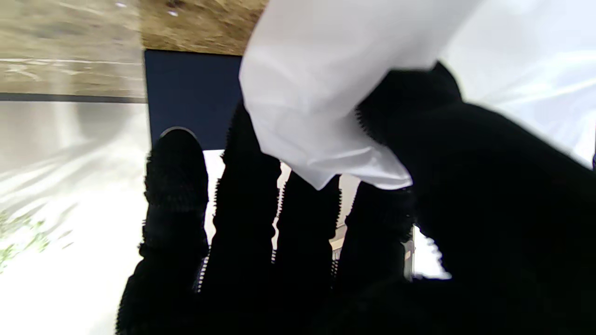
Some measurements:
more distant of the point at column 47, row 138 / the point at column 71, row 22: point at column 47, row 138
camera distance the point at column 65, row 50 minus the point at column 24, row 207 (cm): -21.5
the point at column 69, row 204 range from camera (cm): 43.3
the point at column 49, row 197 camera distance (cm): 41.4
